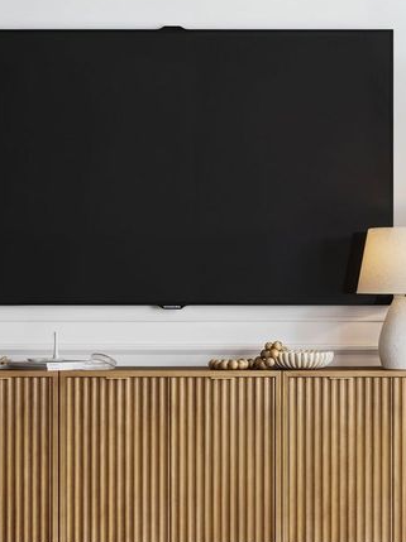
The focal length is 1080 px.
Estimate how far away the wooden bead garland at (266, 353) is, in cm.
393.4
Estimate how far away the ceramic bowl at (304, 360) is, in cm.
391.8
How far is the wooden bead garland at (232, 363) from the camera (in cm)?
391.2
